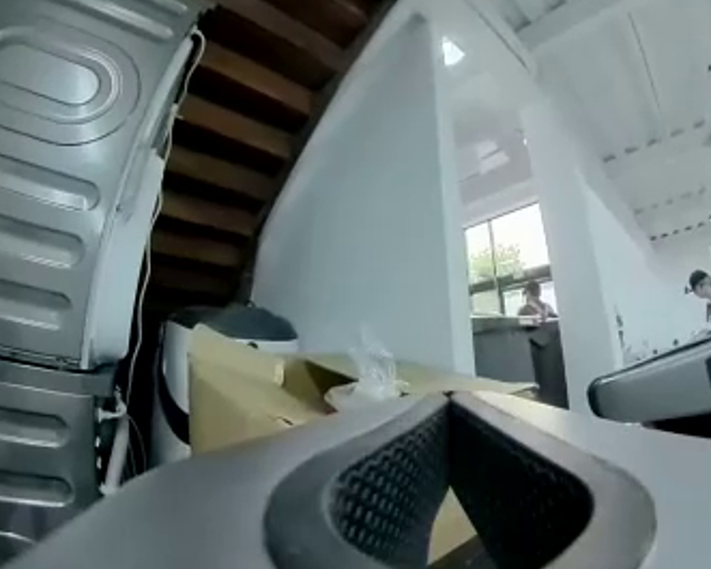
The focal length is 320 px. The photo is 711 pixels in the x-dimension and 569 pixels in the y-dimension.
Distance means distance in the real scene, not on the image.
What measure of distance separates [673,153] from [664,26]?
4.736ft

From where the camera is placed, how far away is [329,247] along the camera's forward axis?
1.558 metres

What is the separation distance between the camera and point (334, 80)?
1566 millimetres

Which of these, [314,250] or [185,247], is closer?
[314,250]

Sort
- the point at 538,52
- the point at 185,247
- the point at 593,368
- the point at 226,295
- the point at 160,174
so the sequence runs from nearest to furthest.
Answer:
1. the point at 160,174
2. the point at 593,368
3. the point at 538,52
4. the point at 185,247
5. the point at 226,295

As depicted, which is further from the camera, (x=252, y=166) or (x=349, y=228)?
(x=252, y=166)

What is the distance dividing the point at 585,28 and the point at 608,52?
47.5 cm

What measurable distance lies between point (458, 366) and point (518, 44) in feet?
5.589

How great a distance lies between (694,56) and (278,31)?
2666 millimetres

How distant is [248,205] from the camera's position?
2035 mm

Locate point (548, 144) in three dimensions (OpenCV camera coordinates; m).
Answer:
(1.082, -0.795, 1.516)

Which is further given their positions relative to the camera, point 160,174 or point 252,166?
point 252,166

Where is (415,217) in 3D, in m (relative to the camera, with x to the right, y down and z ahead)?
(0.204, -0.231, 1.093)

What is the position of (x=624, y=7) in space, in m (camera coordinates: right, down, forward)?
(1.289, -1.406, 0.911)

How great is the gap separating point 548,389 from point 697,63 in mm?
2461

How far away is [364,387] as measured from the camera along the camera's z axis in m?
0.587

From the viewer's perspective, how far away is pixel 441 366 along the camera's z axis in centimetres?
91.3

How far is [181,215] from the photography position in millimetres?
1860

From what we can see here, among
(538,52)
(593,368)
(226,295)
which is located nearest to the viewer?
(593,368)

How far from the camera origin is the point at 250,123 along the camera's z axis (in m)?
1.669

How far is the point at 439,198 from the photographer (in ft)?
3.332

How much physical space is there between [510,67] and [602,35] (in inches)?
27.93

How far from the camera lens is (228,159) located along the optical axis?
5.942 ft
